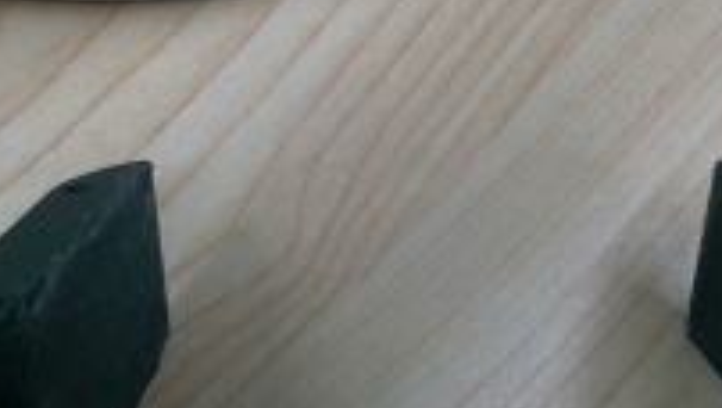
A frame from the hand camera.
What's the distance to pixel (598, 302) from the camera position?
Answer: 103mm
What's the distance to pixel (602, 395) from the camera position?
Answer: 97mm
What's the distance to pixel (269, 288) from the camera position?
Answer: 105mm
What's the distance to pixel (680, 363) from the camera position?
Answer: 99mm
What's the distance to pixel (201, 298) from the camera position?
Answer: 104mm
